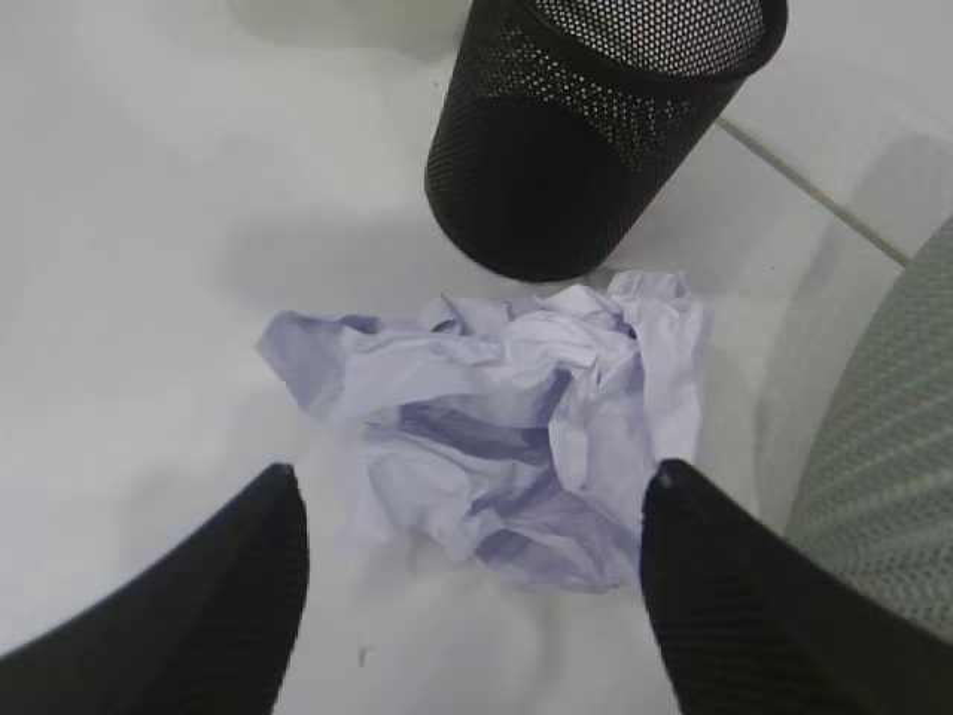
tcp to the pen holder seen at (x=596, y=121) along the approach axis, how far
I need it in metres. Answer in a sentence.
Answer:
The forward distance from the fingertips along the gripper's pointing direction to the pen holder seen at (x=596, y=121) is 0.093 metres.
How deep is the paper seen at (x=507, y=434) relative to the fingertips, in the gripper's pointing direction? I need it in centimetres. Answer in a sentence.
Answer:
Along where the gripper points, the separation between its tips and the paper seen at (x=507, y=434) is 7.0 centimetres.
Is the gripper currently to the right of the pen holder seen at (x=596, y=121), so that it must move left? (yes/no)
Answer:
No.
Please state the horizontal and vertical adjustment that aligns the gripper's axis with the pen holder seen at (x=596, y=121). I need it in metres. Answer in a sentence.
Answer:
In gripper coordinates, pointing the fingers straight at the pen holder seen at (x=596, y=121) calls for a shift of 0.034 metres right and 0.044 metres up.
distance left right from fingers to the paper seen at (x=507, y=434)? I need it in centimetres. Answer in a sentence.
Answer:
Lining my fingers up with the paper seen at (x=507, y=434) takes a sideways move of 1.1 centimetres right.
